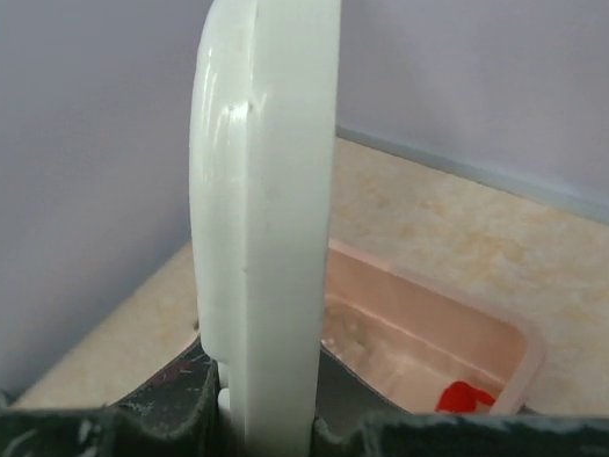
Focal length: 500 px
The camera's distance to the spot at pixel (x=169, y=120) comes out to 823 mm.
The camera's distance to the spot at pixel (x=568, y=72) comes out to 531 mm.
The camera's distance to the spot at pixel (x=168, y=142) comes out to 836 mm.
